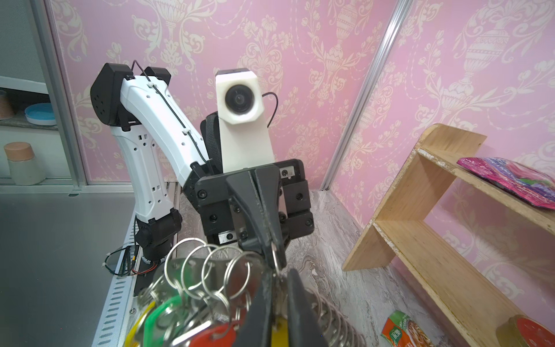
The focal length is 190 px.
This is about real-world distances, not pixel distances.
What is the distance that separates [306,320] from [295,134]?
2.710ft

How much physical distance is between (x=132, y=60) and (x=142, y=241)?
471 mm

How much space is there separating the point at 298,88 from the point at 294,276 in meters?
0.762

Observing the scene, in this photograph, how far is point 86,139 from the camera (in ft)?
1.982

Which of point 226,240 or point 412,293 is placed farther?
point 412,293

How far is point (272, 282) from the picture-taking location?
88mm

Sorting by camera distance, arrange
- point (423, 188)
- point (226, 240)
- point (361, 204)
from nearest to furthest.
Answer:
point (226, 240) → point (423, 188) → point (361, 204)

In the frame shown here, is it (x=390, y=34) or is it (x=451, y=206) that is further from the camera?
(x=390, y=34)

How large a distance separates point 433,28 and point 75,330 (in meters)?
1.189

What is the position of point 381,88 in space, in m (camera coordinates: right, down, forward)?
(0.429, -0.318, 0.820)

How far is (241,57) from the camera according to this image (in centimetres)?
64.7

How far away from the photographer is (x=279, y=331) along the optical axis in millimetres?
78

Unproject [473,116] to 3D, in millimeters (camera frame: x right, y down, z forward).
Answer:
(549, -139, 551)

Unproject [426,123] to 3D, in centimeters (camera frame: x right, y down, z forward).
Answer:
(49.8, -14.6, 65.9)

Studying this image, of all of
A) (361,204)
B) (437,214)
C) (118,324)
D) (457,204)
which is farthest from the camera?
(361,204)

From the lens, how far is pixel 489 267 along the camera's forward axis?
50.9 cm

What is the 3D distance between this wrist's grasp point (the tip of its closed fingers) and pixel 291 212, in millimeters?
100

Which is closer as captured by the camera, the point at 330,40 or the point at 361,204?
the point at 330,40

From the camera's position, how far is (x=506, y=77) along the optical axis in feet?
1.622

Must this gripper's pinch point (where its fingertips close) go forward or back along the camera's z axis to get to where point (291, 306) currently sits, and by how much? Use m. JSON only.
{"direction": "back", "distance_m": 0.024}

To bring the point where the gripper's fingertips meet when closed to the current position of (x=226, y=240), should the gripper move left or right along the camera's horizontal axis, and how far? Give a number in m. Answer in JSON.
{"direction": "left", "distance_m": 0.048}

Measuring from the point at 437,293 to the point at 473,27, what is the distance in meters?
0.677

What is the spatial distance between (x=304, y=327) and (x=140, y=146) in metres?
0.424

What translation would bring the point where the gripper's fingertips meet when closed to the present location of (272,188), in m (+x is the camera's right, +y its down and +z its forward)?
(-0.004, -0.037, 0.051)

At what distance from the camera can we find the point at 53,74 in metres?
0.496

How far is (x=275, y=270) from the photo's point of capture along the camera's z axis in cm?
9.6

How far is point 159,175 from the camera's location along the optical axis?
418 mm
